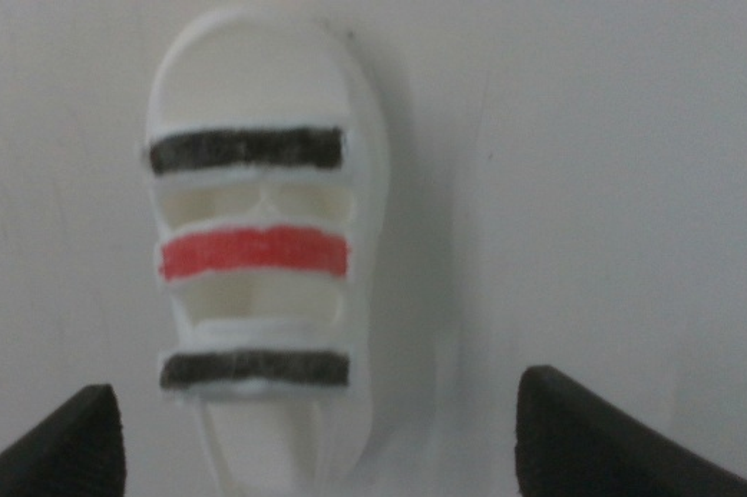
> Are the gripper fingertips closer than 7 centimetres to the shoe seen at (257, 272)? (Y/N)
Y
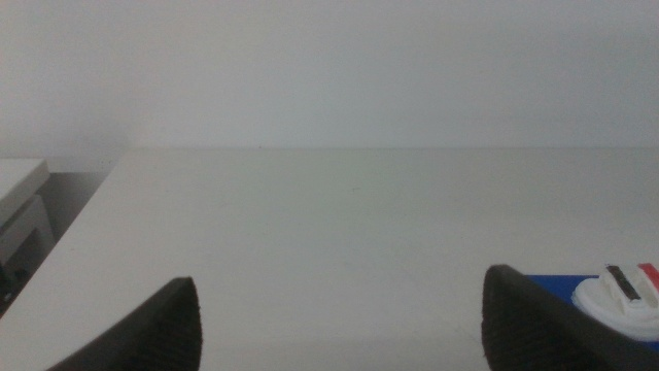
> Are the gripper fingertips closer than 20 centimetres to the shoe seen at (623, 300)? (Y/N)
N
